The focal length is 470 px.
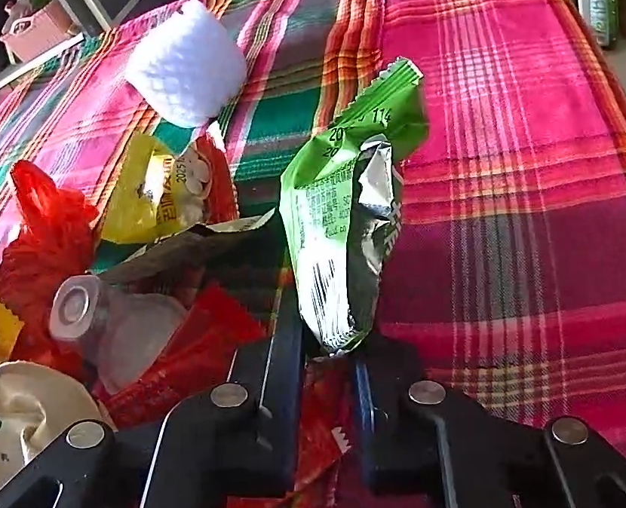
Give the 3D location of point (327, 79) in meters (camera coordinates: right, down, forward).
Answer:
(0.008, -0.090, 0.229)

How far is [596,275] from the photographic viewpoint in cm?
12.3

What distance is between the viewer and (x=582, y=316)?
0.119 m

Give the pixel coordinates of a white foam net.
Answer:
[188,71]

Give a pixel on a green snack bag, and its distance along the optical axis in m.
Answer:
(345, 226), 0.096 m

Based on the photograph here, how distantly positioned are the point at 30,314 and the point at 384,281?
130 mm

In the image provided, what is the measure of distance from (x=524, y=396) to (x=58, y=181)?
303 millimetres

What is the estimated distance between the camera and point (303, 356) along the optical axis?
9.6 centimetres

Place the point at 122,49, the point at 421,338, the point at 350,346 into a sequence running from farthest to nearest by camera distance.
the point at 122,49
the point at 421,338
the point at 350,346

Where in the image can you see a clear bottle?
(113, 324)

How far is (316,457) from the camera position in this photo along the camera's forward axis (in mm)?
125

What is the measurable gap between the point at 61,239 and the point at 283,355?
0.135 m

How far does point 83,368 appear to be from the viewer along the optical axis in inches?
6.01

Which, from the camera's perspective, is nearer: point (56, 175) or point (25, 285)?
point (25, 285)

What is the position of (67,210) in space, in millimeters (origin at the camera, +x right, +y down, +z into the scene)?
(-111, -17, 190)

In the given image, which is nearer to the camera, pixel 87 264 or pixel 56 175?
pixel 87 264

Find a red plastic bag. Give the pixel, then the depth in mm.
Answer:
(51,226), 178 mm

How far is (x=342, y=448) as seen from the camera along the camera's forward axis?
12.3 cm

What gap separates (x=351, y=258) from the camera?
0.095 m

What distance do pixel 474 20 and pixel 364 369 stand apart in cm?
20.6

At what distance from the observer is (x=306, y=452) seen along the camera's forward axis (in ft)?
0.415

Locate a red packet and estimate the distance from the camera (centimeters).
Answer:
(203,361), 14.5 centimeters
